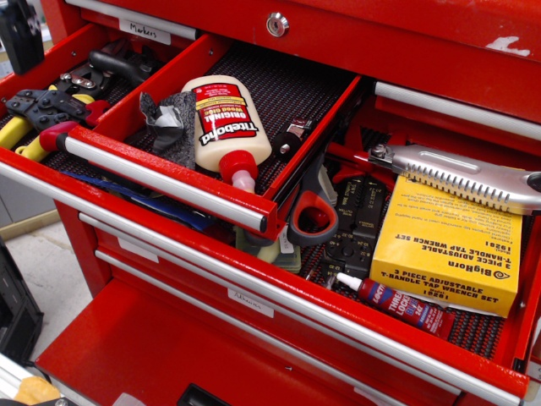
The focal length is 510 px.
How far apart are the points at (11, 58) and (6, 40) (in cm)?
1.7
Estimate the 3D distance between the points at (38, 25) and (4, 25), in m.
0.02
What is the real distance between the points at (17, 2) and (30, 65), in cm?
5.4
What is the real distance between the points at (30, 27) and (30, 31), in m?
0.003
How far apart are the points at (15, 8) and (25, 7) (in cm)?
0.8
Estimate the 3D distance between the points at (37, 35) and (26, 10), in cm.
2.9
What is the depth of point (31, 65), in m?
0.40
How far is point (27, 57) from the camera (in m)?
0.39
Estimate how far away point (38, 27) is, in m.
0.37
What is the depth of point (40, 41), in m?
0.39
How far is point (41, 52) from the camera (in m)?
0.40
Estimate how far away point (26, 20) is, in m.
0.36
